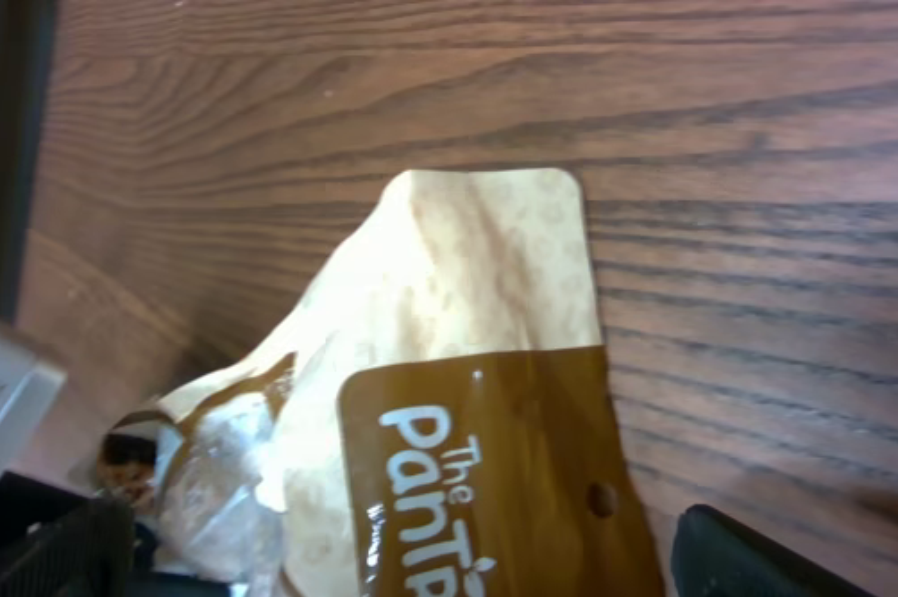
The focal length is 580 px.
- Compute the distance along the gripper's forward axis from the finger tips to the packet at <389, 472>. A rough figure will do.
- 0.02 metres
